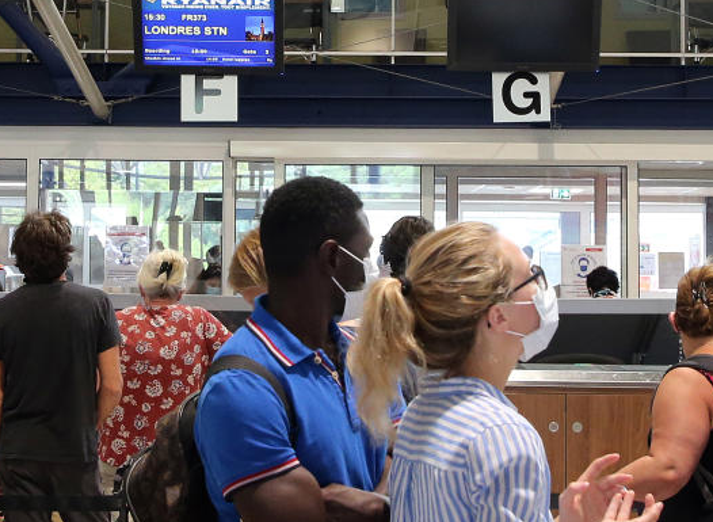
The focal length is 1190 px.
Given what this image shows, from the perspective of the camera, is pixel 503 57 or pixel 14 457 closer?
pixel 14 457

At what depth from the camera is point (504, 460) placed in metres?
1.58

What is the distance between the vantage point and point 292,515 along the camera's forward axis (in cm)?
160

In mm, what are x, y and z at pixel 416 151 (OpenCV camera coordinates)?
(630, -1157, 12774)

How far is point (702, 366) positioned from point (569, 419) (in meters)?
2.10

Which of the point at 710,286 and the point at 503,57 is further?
the point at 503,57

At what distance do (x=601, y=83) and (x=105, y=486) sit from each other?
358 inches

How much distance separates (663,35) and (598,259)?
249 cm

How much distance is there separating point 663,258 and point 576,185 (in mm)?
1212

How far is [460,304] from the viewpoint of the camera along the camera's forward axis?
1.72 metres

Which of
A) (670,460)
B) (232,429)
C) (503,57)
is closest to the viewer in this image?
(232,429)

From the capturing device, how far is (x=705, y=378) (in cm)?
301

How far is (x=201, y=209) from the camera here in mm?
12642

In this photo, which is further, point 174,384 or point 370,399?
point 174,384

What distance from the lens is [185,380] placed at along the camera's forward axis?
460cm

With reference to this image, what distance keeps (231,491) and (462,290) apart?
0.44 meters

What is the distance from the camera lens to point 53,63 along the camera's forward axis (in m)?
12.1

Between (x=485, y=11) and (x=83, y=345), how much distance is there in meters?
5.24

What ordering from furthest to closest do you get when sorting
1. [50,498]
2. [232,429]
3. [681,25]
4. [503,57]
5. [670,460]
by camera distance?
[681,25] → [503,57] → [50,498] → [670,460] → [232,429]

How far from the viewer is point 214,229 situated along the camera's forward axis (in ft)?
41.3

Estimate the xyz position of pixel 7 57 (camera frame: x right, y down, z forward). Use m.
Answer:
(-3.96, -2.31, 13.35)

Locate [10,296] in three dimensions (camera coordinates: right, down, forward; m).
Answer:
(-1.22, 0.12, 4.12)

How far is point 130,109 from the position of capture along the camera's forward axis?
1268cm
